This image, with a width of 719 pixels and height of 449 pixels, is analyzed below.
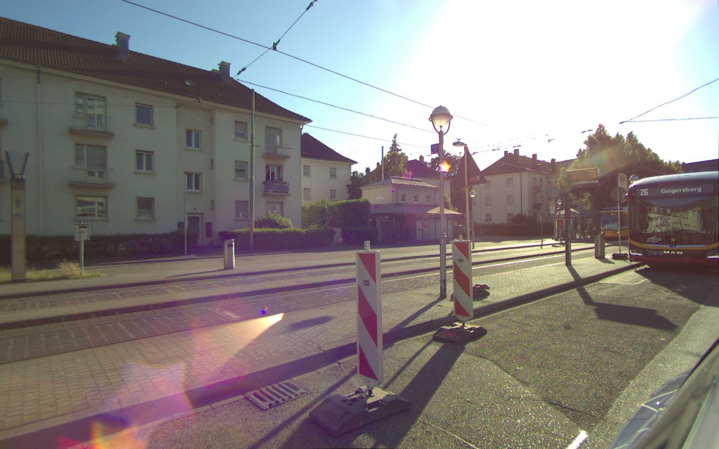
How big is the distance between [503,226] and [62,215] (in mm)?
49184

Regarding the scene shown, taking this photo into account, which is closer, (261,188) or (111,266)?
(111,266)

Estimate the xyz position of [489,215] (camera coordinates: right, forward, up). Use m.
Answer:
(23.73, 65.49, 0.83)

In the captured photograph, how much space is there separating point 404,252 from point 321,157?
101 feet

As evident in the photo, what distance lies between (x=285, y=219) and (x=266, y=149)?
229 inches

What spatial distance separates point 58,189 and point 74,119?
156 inches

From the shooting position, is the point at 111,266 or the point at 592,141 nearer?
the point at 111,266

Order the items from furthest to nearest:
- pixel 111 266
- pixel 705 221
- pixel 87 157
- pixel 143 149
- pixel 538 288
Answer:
pixel 143 149
pixel 87 157
pixel 111 266
pixel 705 221
pixel 538 288

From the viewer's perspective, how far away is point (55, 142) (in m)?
20.7

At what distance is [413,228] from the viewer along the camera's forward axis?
1379 inches

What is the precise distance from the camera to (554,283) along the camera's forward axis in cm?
880

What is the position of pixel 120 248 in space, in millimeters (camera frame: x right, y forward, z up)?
(-14278, 22647, -1649)

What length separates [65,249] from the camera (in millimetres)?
17748

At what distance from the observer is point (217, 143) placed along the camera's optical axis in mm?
26748

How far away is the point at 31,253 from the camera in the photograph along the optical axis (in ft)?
55.5

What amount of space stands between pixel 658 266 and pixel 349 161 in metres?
41.7

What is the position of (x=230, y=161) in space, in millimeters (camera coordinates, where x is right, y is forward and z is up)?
(-9136, 27312, 4156)

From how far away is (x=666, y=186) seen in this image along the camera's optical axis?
12375mm

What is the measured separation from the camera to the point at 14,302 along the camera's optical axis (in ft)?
26.9

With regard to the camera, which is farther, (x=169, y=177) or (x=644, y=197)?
(x=169, y=177)

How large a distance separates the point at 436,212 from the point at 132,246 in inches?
1016

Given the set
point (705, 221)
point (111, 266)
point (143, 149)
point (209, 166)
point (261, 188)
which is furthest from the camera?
point (261, 188)

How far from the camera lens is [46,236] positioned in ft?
56.9
